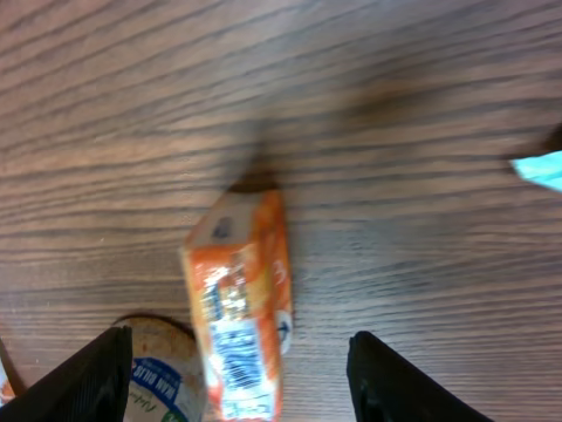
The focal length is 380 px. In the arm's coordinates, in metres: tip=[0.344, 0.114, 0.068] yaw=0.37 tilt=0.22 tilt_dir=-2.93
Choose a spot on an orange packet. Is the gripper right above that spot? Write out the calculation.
Orange packet: pixel (234, 253)
Spot straight below the gripper: (260, 290)
Gap right in the image ≈ -0.008 m
Gap up in the image ≈ 0.013 m
Image right, in the arm's axes = (cos(yaw), sin(yaw)) = (cos(0.37), sin(0.37)) = (0.932, 0.362)
Image up, in the arm's axes = (-sin(yaw), cos(yaw)) = (-0.362, 0.932)
Move = gap right · image right + gap up · image up = -0.008 · (0.932, 0.362) + 0.013 · (-0.362, 0.932) = (-0.012, 0.009) m
New position = tip + move = (0.344, 0.114) + (-0.012, 0.009) = (0.332, 0.123) m
Distance to move = √((-0.012)² + 0.009²) = 0.015 m
Lined up (within 0.02 m)? 0.015 < 0.02, so yes
